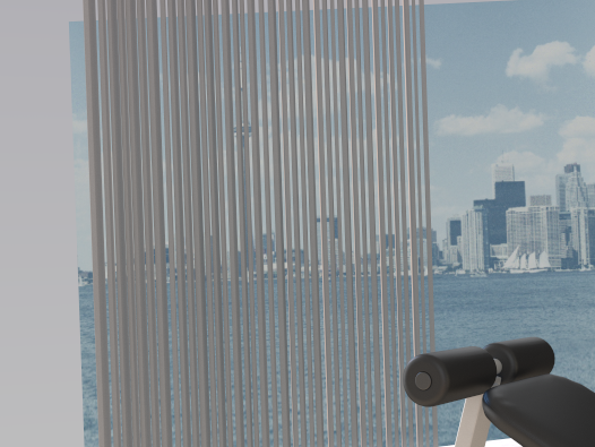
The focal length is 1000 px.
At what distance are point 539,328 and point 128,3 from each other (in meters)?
30.1

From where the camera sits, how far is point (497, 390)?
5.03ft

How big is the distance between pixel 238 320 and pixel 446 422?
29.9 meters

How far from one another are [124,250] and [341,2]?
40.8 inches

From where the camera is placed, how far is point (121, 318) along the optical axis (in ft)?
9.44

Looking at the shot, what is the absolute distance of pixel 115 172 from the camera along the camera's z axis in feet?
9.52

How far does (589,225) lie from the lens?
3167 cm

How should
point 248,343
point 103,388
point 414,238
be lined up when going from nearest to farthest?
point 103,388 → point 248,343 → point 414,238

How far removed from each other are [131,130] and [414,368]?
1.63 metres

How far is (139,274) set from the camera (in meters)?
2.91

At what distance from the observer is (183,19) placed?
3045mm

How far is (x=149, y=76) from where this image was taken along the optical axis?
297 cm

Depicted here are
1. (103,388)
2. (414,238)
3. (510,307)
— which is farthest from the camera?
(510,307)

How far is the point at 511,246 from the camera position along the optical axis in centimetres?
3194

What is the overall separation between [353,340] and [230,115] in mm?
789

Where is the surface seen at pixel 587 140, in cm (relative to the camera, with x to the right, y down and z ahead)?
(930, -266, 3184)

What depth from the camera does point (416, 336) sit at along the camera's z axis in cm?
324

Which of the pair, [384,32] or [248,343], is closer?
[248,343]

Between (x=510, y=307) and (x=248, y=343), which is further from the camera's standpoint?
(x=510, y=307)

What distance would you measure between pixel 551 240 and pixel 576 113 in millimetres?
4132

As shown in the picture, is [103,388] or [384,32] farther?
[384,32]

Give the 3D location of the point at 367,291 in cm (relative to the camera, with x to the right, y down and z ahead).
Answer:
(22, 22, 318)

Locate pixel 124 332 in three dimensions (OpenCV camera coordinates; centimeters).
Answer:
(-49, 31, 290)
